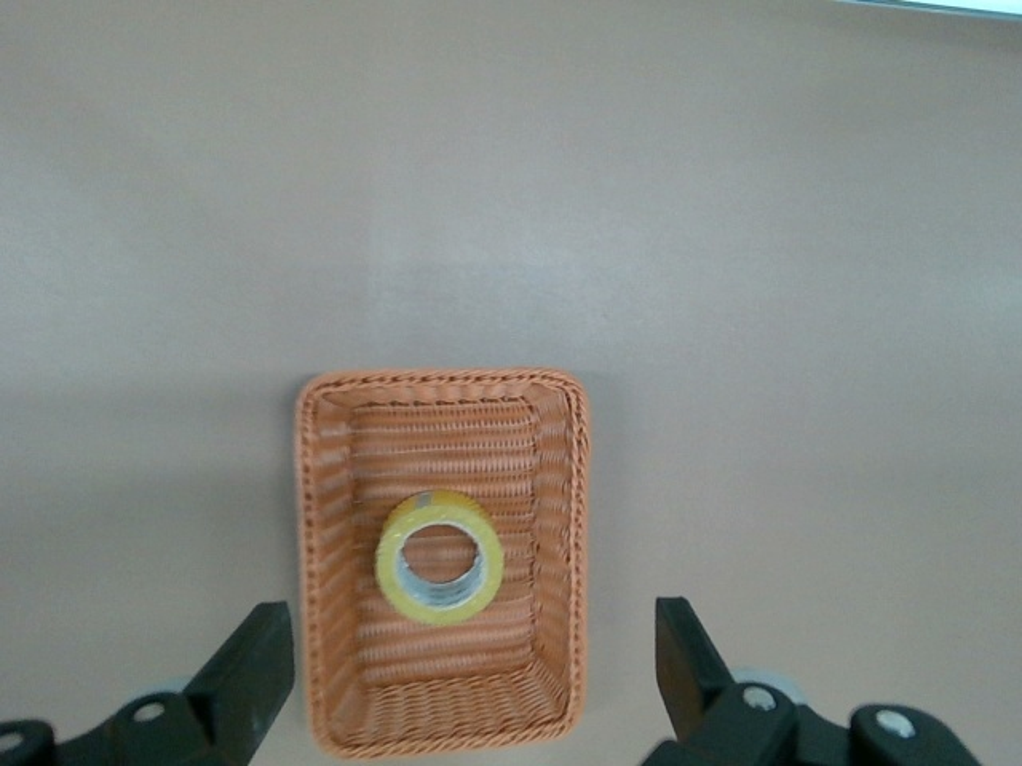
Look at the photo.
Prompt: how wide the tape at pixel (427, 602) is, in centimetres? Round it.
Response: 11 centimetres.

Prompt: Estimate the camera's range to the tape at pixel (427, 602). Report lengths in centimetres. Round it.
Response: 55 centimetres.

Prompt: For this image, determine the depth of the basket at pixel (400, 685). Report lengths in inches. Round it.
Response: 23 inches.

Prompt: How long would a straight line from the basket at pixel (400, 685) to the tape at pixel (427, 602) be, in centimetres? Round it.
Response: 11 centimetres.

